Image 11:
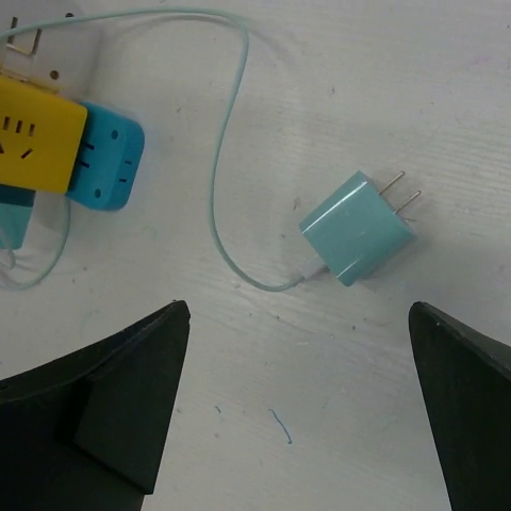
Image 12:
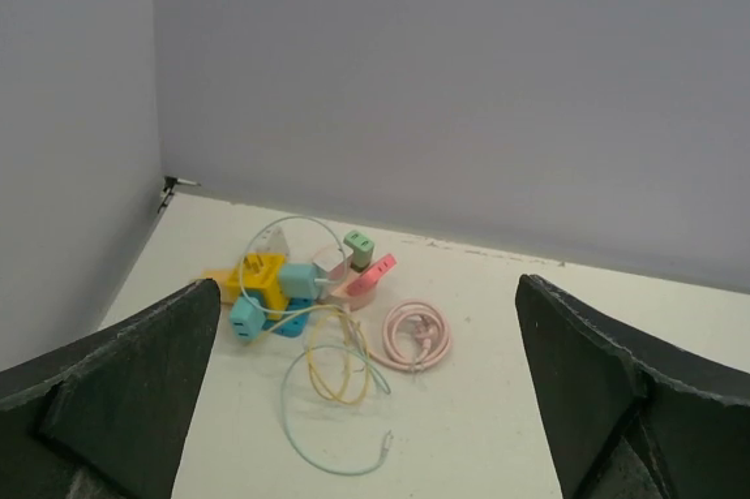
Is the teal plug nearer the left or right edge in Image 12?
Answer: Left.
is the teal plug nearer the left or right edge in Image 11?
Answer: Right.
